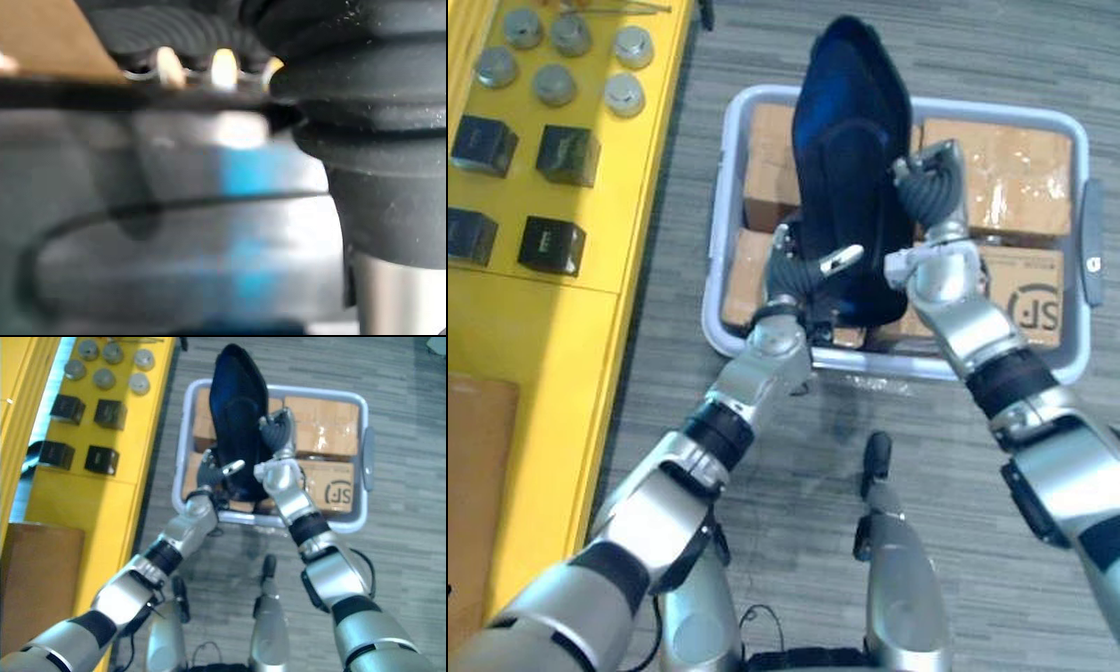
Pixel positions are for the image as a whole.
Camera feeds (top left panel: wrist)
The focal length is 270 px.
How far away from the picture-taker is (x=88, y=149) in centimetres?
14.5

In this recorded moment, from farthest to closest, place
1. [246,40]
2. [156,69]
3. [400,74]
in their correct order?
[156,69] > [246,40] > [400,74]

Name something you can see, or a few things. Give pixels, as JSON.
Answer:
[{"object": "dark ribbed cover", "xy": [382, 148]}]

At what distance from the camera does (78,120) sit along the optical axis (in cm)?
14.3

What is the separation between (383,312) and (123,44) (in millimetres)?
111

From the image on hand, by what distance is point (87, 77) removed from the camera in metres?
0.173

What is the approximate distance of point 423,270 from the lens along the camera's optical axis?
0.202 ft

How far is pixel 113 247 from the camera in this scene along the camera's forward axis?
13.3cm

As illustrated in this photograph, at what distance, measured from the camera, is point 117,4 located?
7.3 centimetres

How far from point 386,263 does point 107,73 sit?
0.180m

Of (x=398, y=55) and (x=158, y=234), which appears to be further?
(x=158, y=234)

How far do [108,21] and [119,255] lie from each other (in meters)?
0.103

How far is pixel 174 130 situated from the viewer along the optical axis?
14.8 centimetres

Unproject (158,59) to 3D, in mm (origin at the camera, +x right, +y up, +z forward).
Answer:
(-28, 47, 121)

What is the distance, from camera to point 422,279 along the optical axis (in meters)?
0.063

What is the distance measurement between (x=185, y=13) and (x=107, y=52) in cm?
4.2

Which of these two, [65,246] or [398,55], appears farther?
[65,246]

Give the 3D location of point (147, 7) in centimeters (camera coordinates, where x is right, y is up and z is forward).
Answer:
(-2.0, 4.2, 7.4)
